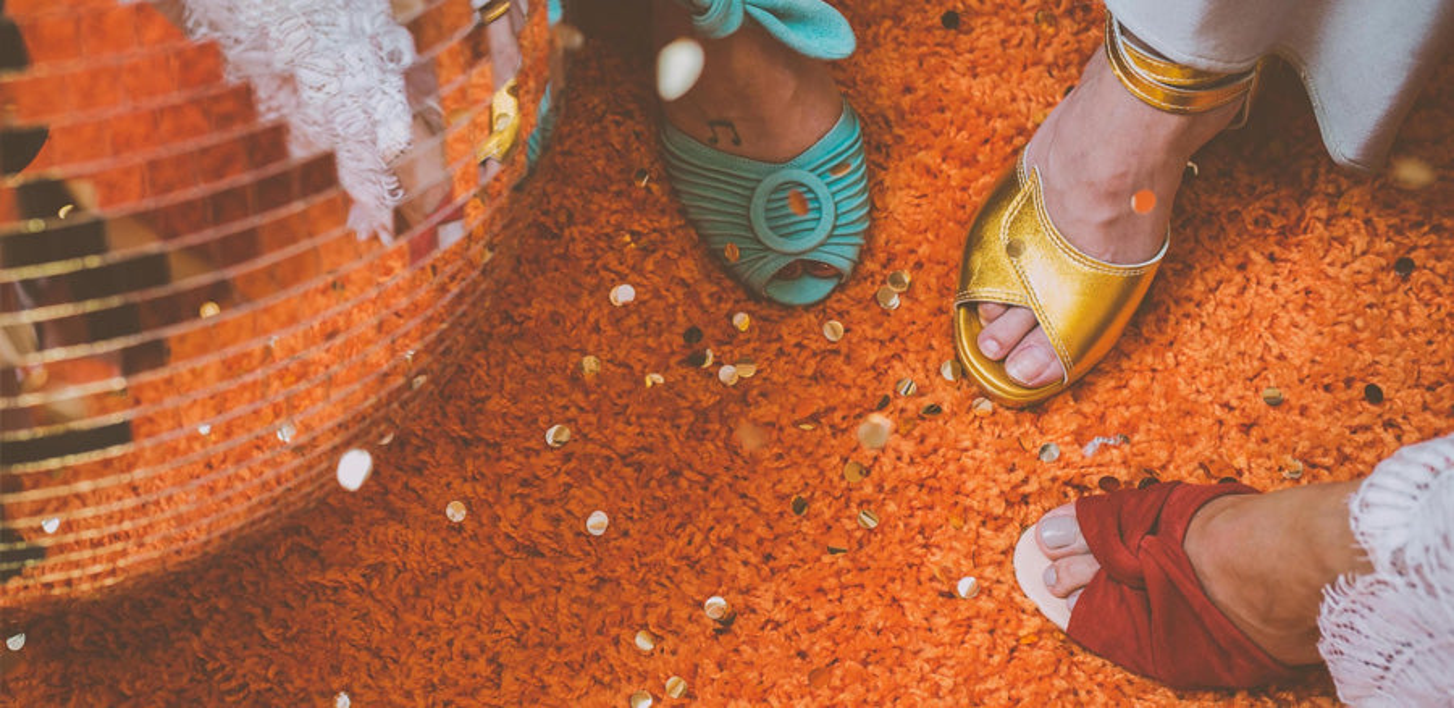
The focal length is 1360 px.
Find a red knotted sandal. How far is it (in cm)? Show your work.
Pixel: (1151, 592)
Endpoints: (1076, 521), (1251, 686)
Apparent span = √((1251 − 1076)² + (686 − 521)²) = 241 px
Actual span ≈ 12.0 cm
Distance from the camera = focal length × actual span ÷ apparent span = 1360 × 12.0 ÷ 241 = 67.7 cm
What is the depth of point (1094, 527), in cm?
69.7
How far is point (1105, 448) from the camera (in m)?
0.746
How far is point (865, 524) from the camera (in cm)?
72.8
